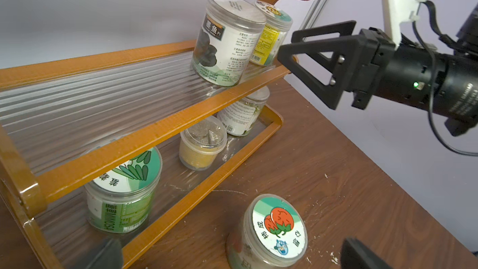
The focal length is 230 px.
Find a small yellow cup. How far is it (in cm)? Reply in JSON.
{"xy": [200, 148], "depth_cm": 35.6}
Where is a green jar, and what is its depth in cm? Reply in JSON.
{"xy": [119, 202], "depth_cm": 24.6}
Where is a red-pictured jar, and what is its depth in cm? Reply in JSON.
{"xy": [271, 238], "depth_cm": 27.6}
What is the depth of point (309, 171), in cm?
51.1
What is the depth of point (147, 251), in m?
0.298
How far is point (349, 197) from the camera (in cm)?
50.0
